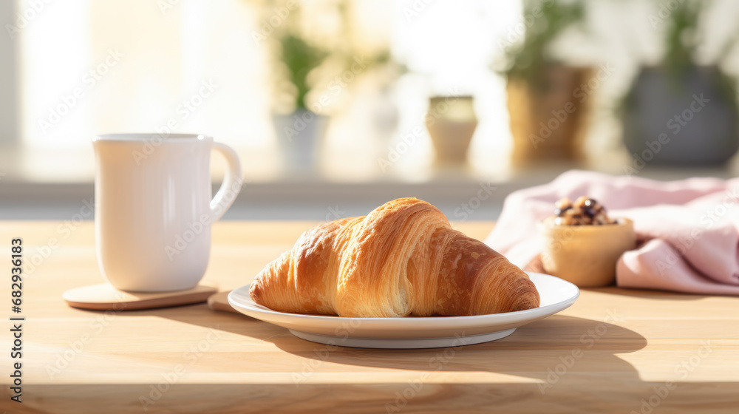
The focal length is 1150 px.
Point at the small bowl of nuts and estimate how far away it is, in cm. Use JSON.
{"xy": [584, 242], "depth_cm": 83.2}
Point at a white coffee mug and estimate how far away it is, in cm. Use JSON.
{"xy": [157, 208], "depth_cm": 76.5}
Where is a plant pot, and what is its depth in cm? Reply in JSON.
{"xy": [549, 114], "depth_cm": 186.6}
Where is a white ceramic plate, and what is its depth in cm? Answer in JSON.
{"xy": [411, 325], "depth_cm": 62.5}
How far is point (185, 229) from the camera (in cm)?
77.2
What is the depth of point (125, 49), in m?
2.021
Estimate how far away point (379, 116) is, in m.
2.037
